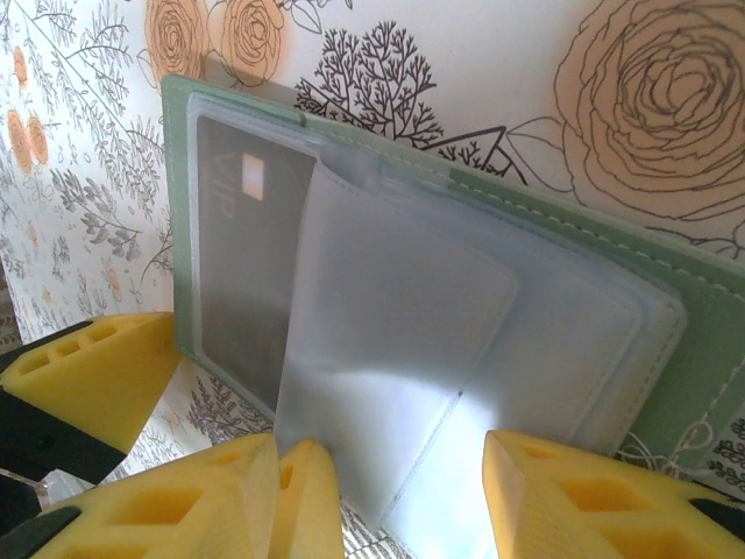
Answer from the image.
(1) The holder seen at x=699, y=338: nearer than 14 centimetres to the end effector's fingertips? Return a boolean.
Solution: true
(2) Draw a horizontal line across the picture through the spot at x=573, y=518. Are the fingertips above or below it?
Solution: above
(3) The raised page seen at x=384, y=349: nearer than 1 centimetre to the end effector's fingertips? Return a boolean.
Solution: false
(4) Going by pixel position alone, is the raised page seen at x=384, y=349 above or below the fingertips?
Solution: above
